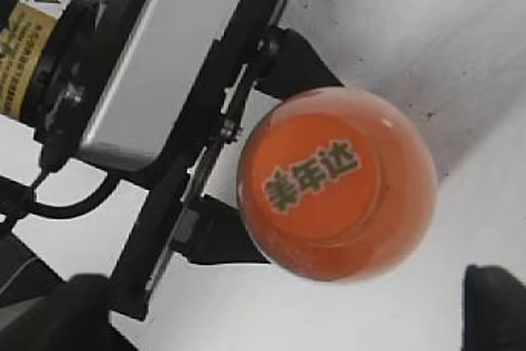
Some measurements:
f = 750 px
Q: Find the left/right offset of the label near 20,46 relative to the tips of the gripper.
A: For the label near 20,46: 92 mm left.
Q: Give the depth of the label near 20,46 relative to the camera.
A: Its depth is about 270 mm.
